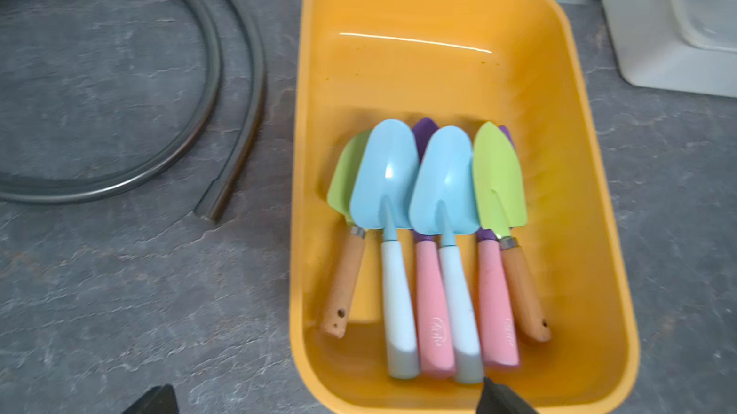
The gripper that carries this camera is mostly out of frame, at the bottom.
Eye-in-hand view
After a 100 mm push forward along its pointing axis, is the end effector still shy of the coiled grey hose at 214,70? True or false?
True
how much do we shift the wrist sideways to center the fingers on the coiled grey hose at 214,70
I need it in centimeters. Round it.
Left by 10 cm
